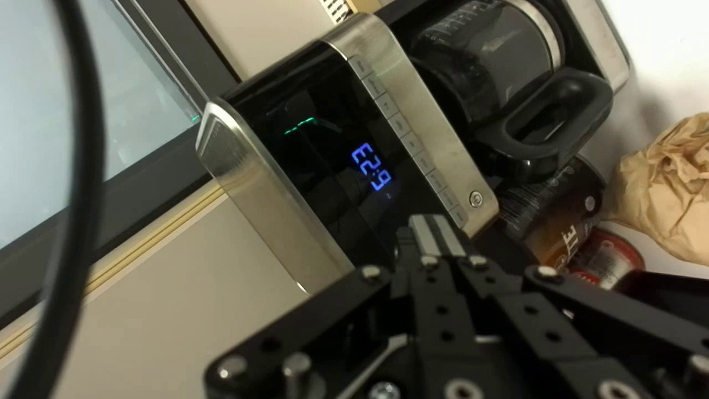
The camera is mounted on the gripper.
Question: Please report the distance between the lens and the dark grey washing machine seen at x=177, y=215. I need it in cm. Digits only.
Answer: Dark grey washing machine not visible.

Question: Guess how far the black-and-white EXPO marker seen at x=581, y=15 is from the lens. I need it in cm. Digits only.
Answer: Not in this picture.

Question: Please determine how far apart the coffee machine seen at x=377, y=133 and the spot at pixel x=206, y=62 are. I need it in cm. Digits only.
Answer: 44.2

Question: Which one is more distant from the lens: the spot at pixel x=265, y=174 or the spot at pixel x=112, y=195?
Answer: spot at pixel x=112, y=195

Question: How far do you reckon the spot at pixel x=618, y=210 is from the spot at pixel x=525, y=100 (cm)? Digits only.
Answer: 20.6

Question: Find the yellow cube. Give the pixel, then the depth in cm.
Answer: Yellow cube not found.

